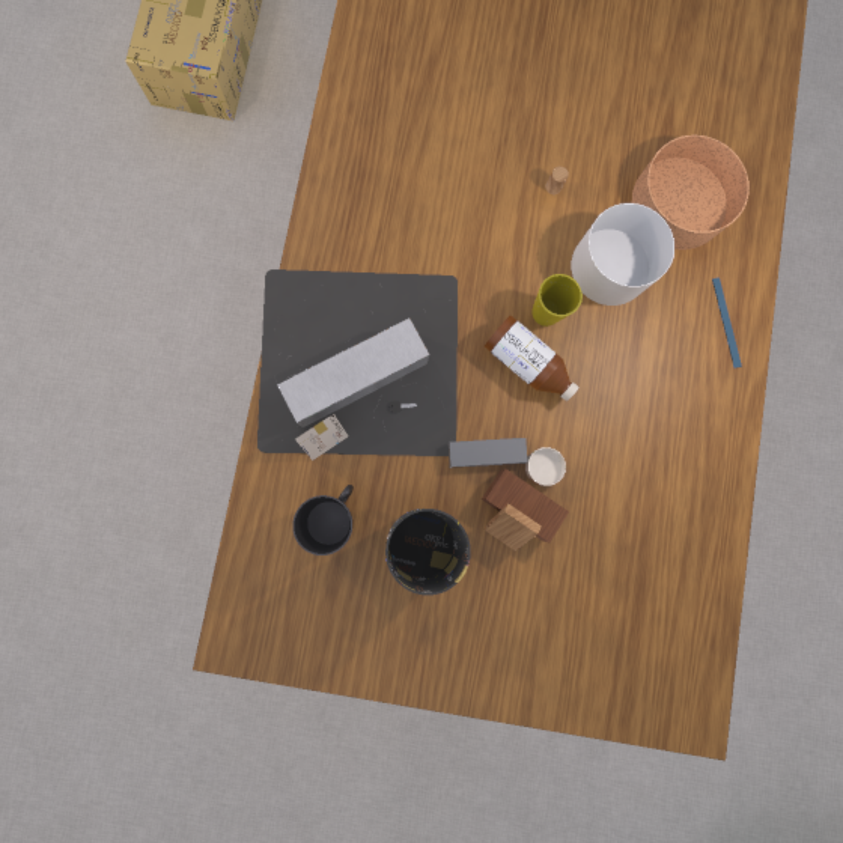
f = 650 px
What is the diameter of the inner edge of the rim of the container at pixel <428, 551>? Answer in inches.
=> 4.3 inches
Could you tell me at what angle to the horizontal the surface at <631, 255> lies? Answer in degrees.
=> 0 degrees
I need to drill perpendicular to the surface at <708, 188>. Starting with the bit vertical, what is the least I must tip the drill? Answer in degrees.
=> 0 degrees
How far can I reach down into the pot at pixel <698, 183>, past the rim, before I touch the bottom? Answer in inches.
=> 2.5 inches
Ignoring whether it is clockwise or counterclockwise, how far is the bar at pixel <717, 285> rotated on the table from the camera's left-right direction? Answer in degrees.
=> 79 degrees
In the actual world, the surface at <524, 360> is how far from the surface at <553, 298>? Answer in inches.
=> 5.5 inches
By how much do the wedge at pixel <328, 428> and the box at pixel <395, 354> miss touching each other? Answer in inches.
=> 0.5 inches
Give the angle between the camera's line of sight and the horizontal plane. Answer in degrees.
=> 82 degrees
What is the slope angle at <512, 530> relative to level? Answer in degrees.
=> 63 degrees
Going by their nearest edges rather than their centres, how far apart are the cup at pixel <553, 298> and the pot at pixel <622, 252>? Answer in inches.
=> 1.5 inches
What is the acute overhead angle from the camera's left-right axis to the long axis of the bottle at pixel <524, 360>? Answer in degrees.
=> 40 degrees
